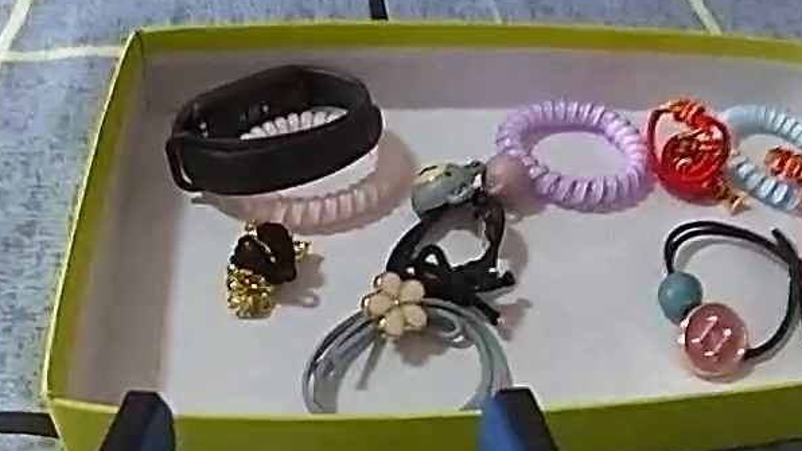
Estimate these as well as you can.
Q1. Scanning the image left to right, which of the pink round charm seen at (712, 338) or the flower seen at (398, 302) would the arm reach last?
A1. the pink round charm

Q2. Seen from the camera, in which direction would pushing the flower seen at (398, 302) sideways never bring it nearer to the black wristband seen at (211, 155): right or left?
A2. right

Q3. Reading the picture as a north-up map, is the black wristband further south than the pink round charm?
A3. no

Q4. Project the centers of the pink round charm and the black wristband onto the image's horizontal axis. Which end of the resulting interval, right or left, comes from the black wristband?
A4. left

